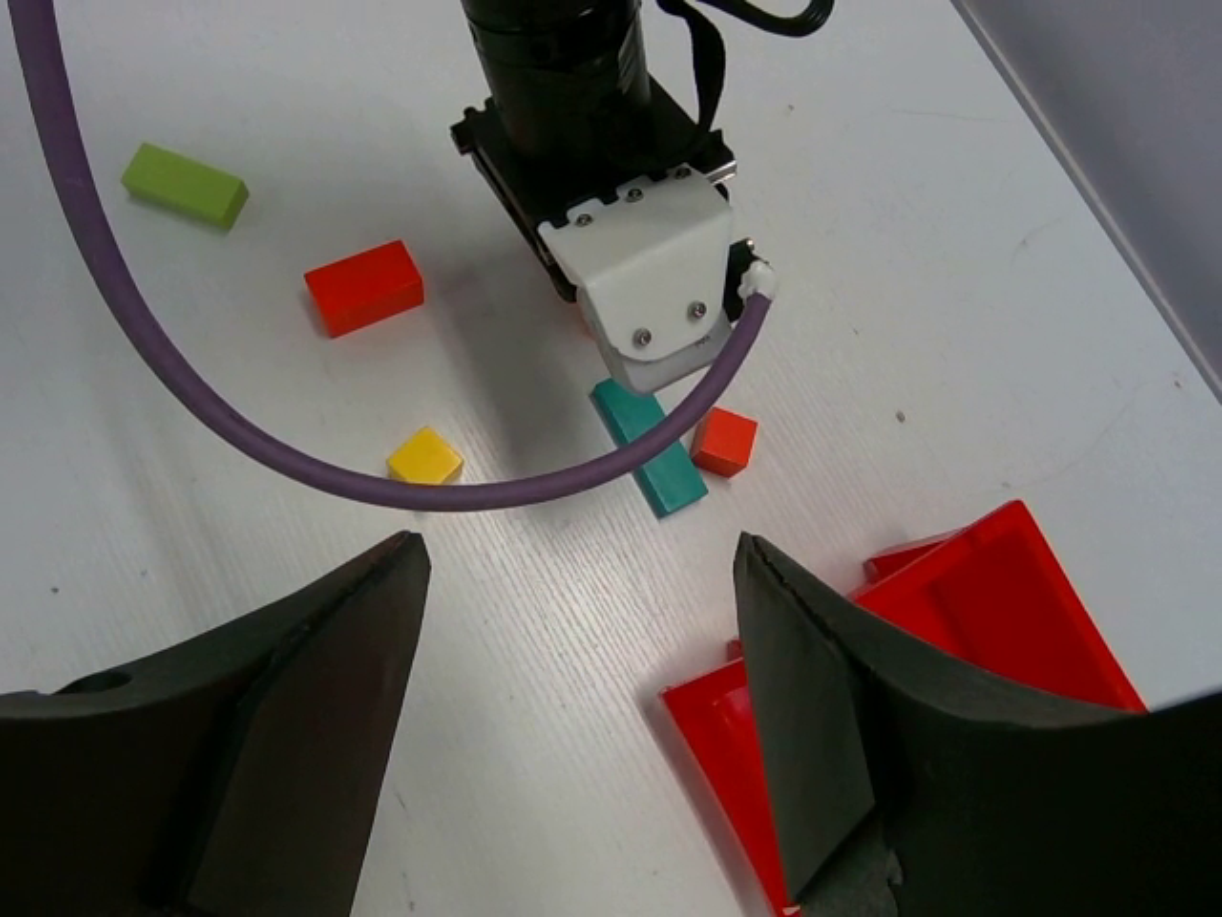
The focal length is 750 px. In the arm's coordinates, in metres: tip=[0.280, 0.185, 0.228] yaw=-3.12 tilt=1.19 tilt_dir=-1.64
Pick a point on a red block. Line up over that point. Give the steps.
Red block: at (375, 285)
Spot straight below the gripper: (501, 635)
Offset right in the picture ≈ -0.070 m
Offset up in the picture ≈ 0.159 m
Picture right, in the arm's axes = (cos(yaw), sin(yaw)) = (cos(-3.12), sin(-3.12)) = (-1.000, -0.022)
Picture up, in the arm's axes = (-sin(yaw), cos(yaw)) = (0.022, -1.000)
Move = offset right · picture right + offset up · picture up = -0.070 · (-1.000, -0.022) + 0.159 · (0.022, -1.000) = (0.073, -0.157) m
New position = tip + move = (0.280, 0.185) + (0.073, -0.157) = (0.353, 0.028) m
Distance to move = √(0.073² + (-0.157)²) = 0.173 m
Lined up already (within 0.02 m)? 0.173 ≥ 0.02, so no
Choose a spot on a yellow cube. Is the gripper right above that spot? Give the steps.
Yellow cube: at (426, 459)
Spot straight below the gripper: (501, 635)
Offset right in the picture ≈ -0.038 m
Offset up in the picture ≈ 0.076 m
Picture right, in the arm's axes = (cos(yaw), sin(yaw)) = (cos(-3.12), sin(-3.12)) = (-1.000, -0.022)
Picture up, in the arm's axes = (-sin(yaw), cos(yaw)) = (0.022, -1.000)
Move = offset right · picture right + offset up · picture up = -0.038 · (-1.000, -0.022) + 0.076 · (0.022, -1.000) = (0.040, -0.075) m
New position = tip + move = (0.280, 0.185) + (0.040, -0.075) = (0.320, 0.110) m
Distance to move = √(0.040² + (-0.075)²) = 0.085 m
Lined up (within 0.02 m)? 0.085 ≥ 0.02, so no
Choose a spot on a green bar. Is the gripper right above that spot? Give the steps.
Green bar: at (159, 176)
Spot straight below the gripper: (501, 635)
Offset right in the picture ≈ -0.177 m
Offset up in the picture ≈ 0.212 m
Picture right, in the arm's axes = (cos(yaw), sin(yaw)) = (cos(-3.12), sin(-3.12)) = (-1.000, -0.022)
Picture up, in the arm's axes = (-sin(yaw), cos(yaw)) = (0.022, -1.000)
Move = offset right · picture right + offset up · picture up = -0.177 · (-1.000, -0.022) + 0.212 · (0.022, -1.000) = (0.182, -0.208) m
New position = tip + move = (0.280, 0.185) + (0.182, -0.208) = (0.462, -0.023) m
Distance to move = √(0.182² + (-0.208)²) = 0.276 m
Lined up (within 0.02 m)? 0.276 ≥ 0.02, so no
